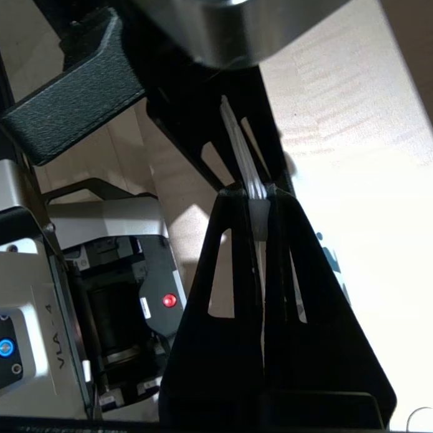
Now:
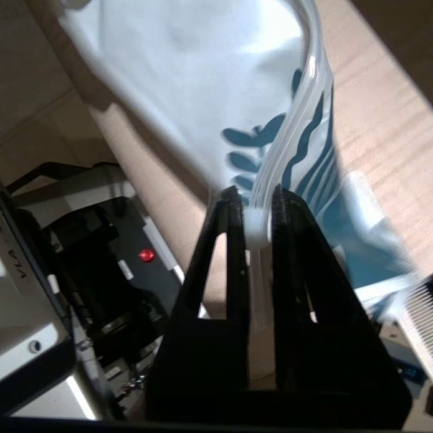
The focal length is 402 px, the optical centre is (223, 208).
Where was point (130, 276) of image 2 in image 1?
[148, 316]
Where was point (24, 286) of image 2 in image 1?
[61, 378]
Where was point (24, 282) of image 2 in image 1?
[61, 373]
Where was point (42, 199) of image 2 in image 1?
[81, 216]
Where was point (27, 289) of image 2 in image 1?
[62, 382]
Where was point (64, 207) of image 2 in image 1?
[101, 230]
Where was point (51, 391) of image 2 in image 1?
out of view
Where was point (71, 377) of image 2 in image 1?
out of view
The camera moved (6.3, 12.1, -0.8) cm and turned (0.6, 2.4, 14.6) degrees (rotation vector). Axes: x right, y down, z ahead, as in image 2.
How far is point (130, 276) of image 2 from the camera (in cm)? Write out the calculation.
Match in image 1: (148, 316)
Lens distortion: small
Without the rotation = (148, 316) rotated by (-0.6, -2.4, -14.6) degrees = (161, 339)
Shift in y = 339 - 276 = 63 px
Pixels from centre = 339 - 208 = 131 px
Depth = (focal length * move down - pixels from centre * move ahead) / shift = (402 * 12.1 - 131 * (-0.8)) / 63 = (4864.2 - (-104.8)) / 63 = 4969 / 63 = 78.9 cm
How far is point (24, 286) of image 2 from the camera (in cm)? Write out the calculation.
Match in image 1: (61, 378)
Lens distortion: small
Without the rotation = (61, 378) rotated by (-0.6, -2.4, -14.6) degrees = (90, 424)
Shift in y = 424 - 286 = 138 px
Pixels from centre = 424 - 208 = 216 px
Depth = (focal length * move down - pixels from centre * move ahead) / shift = (402 * 12.1 - 216 * (-0.8)) / 138 = (4864.2 - (-172.8)) / 138 = 5037 / 138 = 36.5 cm
